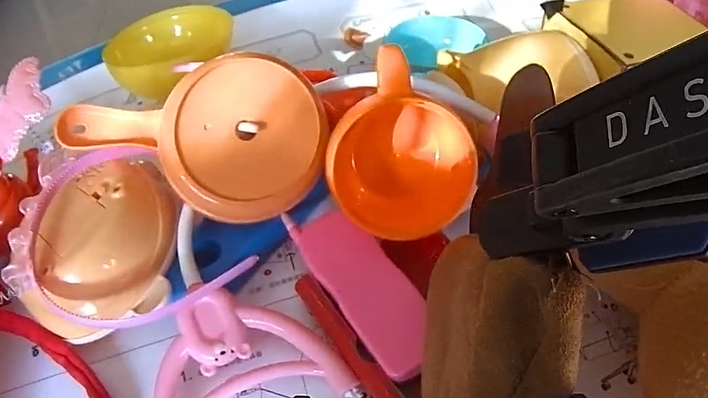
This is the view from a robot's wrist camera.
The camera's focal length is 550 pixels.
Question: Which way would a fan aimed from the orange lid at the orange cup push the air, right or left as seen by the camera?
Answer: Right.

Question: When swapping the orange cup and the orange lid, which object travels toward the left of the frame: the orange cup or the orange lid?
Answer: The orange cup.

